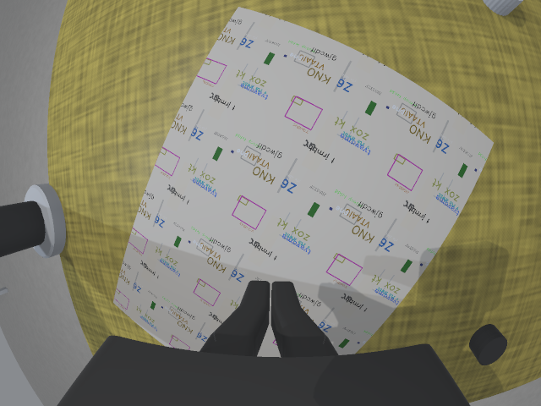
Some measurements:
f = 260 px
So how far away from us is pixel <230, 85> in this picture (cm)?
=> 16 centimetres
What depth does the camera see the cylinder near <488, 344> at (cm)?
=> 12 centimetres
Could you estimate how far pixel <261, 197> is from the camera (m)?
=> 0.17 metres
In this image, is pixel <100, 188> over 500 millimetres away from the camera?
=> Nope
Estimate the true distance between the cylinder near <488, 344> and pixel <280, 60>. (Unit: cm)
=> 26 centimetres
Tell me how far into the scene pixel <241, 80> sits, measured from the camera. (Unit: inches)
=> 6 inches
